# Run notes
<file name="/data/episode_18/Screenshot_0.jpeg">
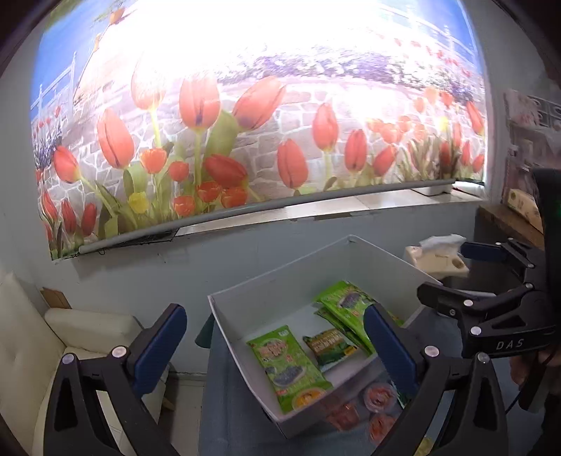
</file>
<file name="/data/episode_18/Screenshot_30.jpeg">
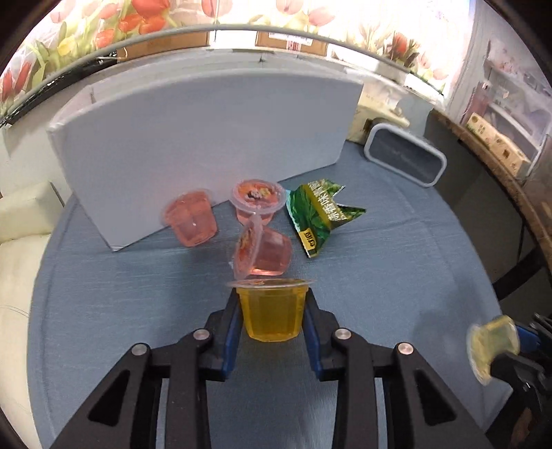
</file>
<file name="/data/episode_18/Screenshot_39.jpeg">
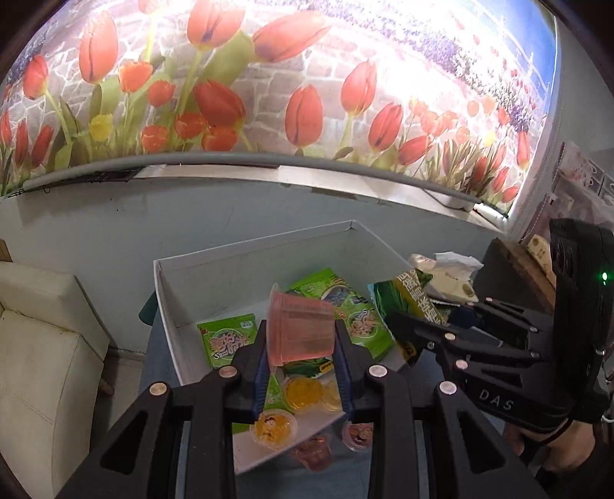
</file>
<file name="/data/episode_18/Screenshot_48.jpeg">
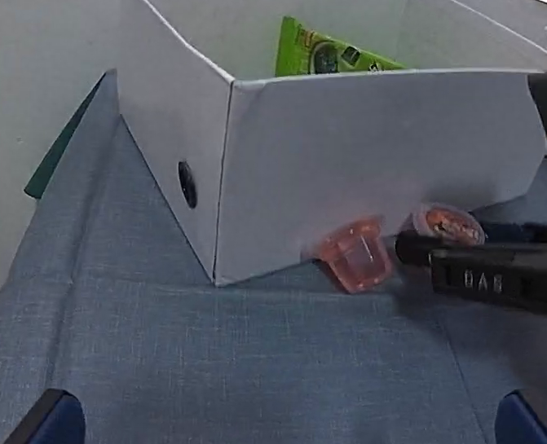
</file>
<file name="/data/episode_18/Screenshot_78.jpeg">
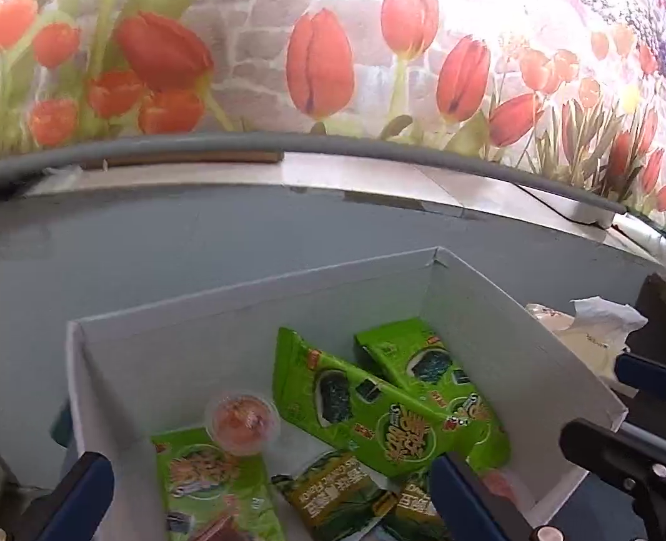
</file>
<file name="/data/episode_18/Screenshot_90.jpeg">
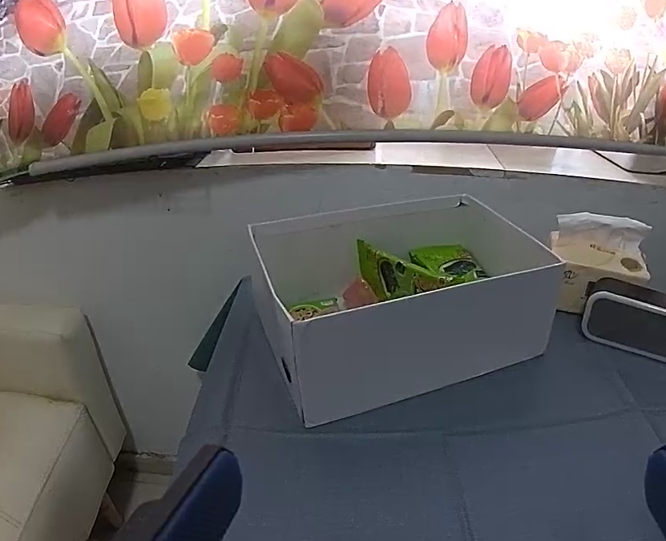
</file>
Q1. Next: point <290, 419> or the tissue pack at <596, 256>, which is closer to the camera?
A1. point <290, 419>

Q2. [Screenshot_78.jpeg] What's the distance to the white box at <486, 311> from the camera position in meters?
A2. about 0.286 metres

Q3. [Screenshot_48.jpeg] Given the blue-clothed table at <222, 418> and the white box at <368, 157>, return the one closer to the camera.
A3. the blue-clothed table

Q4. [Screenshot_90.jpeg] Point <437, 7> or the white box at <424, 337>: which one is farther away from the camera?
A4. point <437, 7>

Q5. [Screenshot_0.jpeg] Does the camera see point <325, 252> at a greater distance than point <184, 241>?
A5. no

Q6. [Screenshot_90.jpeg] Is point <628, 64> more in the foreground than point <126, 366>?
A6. yes

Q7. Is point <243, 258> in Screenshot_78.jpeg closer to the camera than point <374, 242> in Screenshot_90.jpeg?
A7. yes

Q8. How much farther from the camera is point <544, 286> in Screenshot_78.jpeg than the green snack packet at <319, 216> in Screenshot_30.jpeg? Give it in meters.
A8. 0.336 metres

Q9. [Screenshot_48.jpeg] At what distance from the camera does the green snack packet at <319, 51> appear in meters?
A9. about 0.399 metres

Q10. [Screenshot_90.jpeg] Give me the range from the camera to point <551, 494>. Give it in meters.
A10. about 0.355 metres

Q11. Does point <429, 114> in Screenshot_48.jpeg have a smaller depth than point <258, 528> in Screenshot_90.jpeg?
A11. yes

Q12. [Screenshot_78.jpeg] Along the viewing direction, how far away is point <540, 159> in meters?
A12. about 0.418 metres

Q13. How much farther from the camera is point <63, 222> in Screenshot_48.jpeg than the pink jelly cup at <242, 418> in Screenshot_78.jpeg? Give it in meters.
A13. 0.055 metres

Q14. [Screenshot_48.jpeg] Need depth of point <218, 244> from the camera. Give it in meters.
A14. about 0.254 metres

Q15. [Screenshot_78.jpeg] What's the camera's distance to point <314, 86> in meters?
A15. about 0.311 metres

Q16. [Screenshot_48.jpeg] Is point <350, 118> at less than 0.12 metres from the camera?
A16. no

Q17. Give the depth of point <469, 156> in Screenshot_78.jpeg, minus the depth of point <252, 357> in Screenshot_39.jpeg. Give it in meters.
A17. 0.301 metres

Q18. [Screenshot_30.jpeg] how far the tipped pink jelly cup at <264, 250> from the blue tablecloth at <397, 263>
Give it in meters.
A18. about 0.136 metres

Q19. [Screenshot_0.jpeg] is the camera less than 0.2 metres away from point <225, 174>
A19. no

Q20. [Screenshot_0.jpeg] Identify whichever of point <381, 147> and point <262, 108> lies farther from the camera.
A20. point <381, 147>

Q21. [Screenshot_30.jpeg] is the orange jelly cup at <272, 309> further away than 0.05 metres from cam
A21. yes

